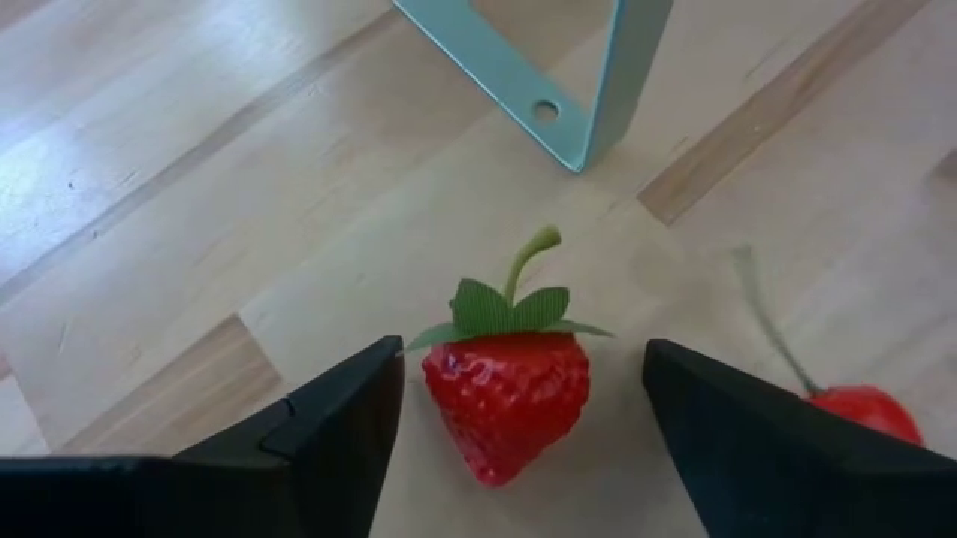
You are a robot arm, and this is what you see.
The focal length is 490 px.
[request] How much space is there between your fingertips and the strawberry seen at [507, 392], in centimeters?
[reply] 2.7 centimeters
